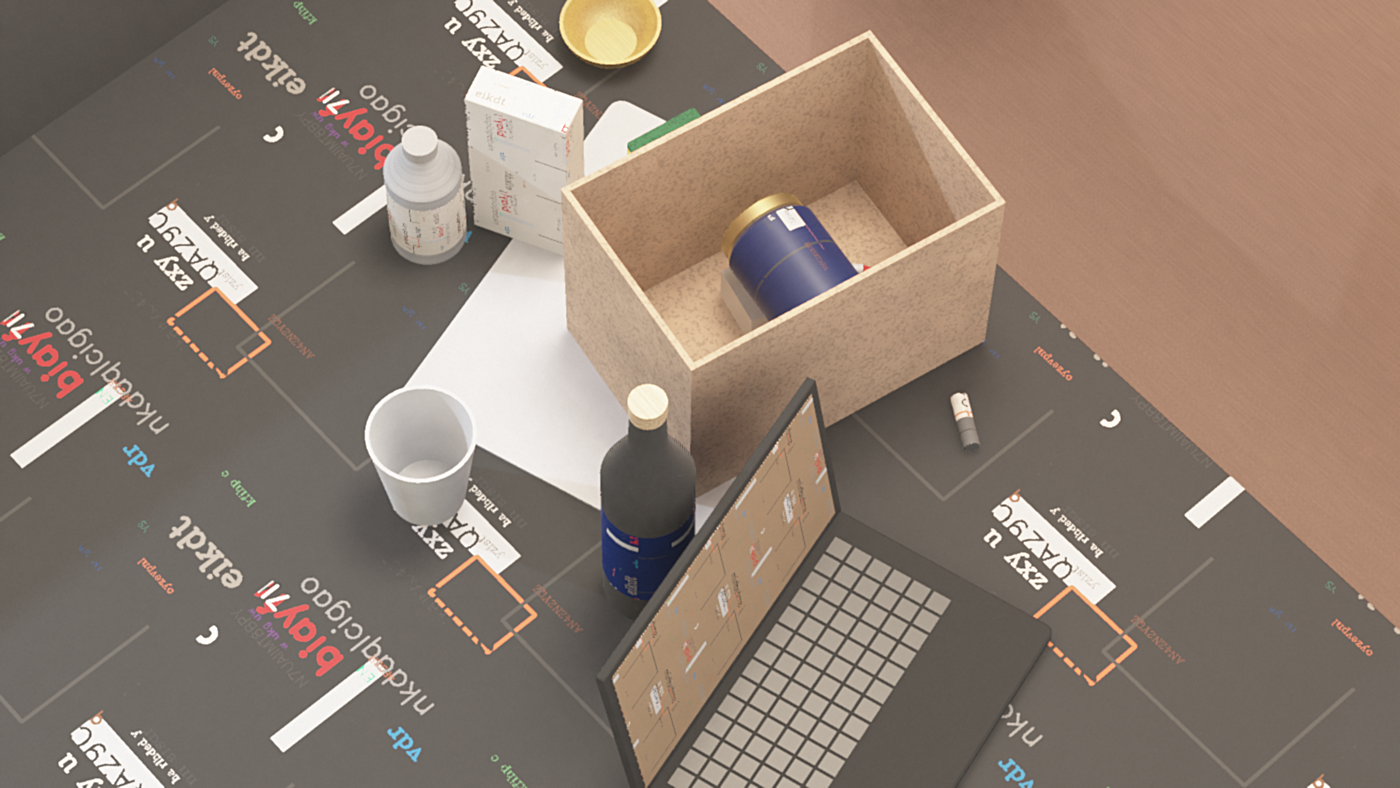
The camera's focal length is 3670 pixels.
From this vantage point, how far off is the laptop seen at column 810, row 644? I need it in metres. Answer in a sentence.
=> In this image, the depth of the laptop seen at column 810, row 644 is roughly 3.0 m.
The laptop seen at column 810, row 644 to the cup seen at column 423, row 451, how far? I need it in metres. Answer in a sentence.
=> The laptop seen at column 810, row 644 and the cup seen at column 423, row 451 sit about 0.4 m from each other.
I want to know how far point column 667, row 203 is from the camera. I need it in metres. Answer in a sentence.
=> The depth of point column 667, row 203 is 3.1 m.
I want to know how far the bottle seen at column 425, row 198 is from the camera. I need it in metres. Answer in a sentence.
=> The distance from the camera to the bottle seen at column 425, row 198 is 3.1 m.
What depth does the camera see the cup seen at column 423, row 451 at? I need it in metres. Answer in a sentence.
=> The distance between the lens and the cup seen at column 423, row 451 is 3.1 m.
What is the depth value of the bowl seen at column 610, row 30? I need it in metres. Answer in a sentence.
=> Along the camera's viewing axis, the bowl seen at column 610, row 30 is 3.3 m out.
